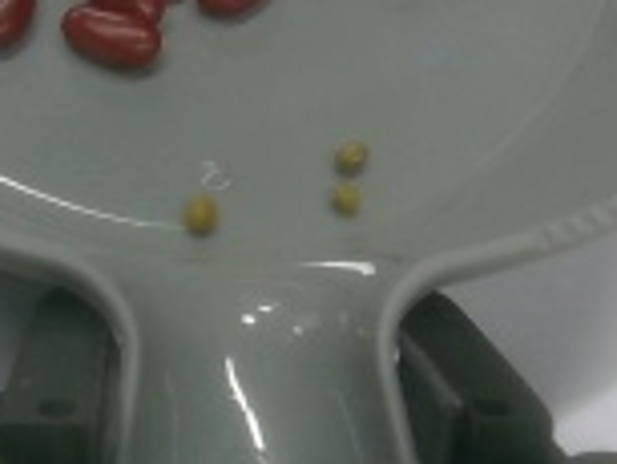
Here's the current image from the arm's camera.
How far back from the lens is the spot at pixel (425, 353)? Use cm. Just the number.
9
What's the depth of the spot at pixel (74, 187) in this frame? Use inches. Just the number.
5
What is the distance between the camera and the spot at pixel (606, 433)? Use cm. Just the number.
13
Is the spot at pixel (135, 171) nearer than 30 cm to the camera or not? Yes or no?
yes
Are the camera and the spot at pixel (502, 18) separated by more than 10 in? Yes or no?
no
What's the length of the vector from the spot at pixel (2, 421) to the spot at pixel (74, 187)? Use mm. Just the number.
58
